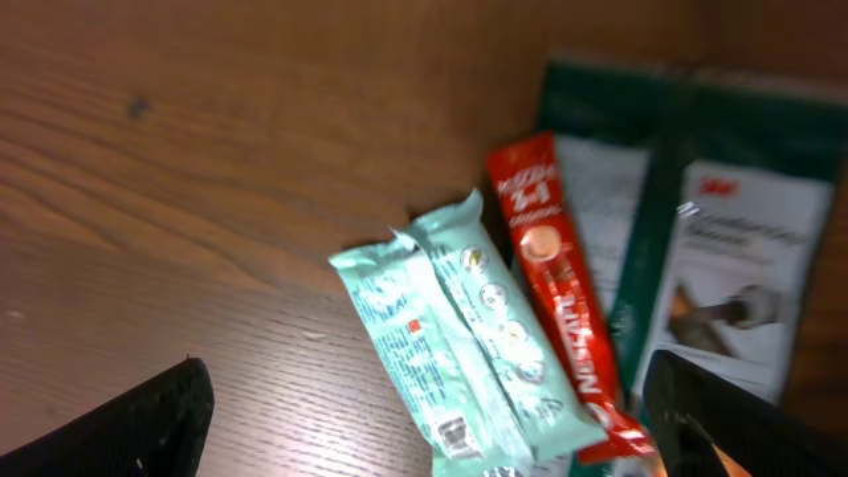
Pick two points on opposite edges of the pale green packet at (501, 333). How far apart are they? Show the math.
True span ≈ 12.7 cm
Endpoints: (437, 209), (563, 452)
Apparent span = sqrt((563 - 437)^2 + (452 - 209)^2) = 274 px
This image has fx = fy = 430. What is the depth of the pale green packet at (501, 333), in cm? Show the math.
Depth = focal length * true span / apparent span = 430 * 12.7 / 274 = 19.9 cm
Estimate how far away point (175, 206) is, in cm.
24.4
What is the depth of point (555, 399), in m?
0.19
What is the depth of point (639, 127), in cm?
20.7
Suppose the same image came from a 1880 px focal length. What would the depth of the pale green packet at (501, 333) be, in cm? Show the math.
Depth = focal length * true span / apparent span = 1880 * 12.7 / 274 = 87.1 cm
